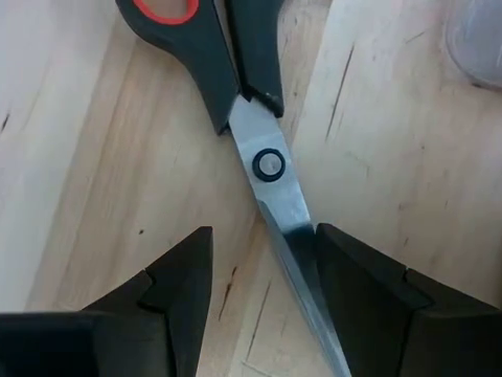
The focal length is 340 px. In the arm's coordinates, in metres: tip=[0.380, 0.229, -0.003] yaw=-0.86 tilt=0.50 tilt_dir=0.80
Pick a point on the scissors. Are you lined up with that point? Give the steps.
Scissors: at (242, 93)
Going straight down, the gripper lands at: (271, 243)
Gap right in the picture ≈ -0.009 m
Gap up in the picture ≈ 0.049 m
Picture right, in the arm's axes = (cos(yaw), sin(yaw)) = (cos(-0.86), sin(-0.86)) = (0.652, -0.758)
Picture up, in the arm's axes = (-sin(yaw), cos(yaw)) = (0.758, 0.652)
Move = gap right × picture right + gap up × picture up = -0.009 × (0.652, -0.758) + 0.049 × (0.758, 0.652) = (0.031, 0.039) m
Goal = tip + move = (0.380, 0.229) + (0.031, 0.039) = (0.411, 0.268) m
Distance to move = √(0.031² + 0.039²) = 0.050 m
Lined up (within 0.02 m)? 0.050 ≥ 0.02, so no
